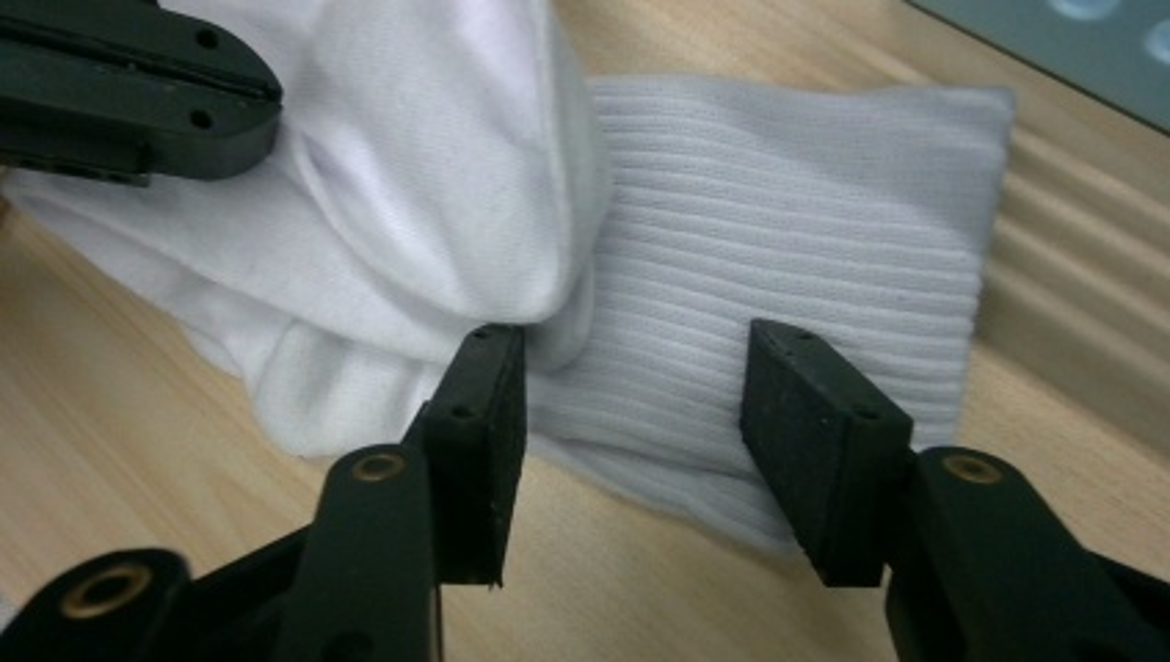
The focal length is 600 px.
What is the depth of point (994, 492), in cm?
6.1
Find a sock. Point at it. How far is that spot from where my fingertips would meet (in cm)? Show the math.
Where the fingertips would meet: pixel (631, 365), depth ≈ 11.2 cm
Sock: pixel (815, 235), depth ≈ 9.3 cm
Ahead = object depth − fingertip depth = 9.3 − 11.2 = -1.9 cm
Right of the fingertips ≈ 2.7 cm
Down from the fingertips ≈ -2.1 cm
Straight-line distance = √(ahead² + right² + down²) = √((-1.9)² + 2.7² + (-2.1)²) = 3.9 cm
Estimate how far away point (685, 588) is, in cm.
11.8
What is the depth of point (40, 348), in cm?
15.7
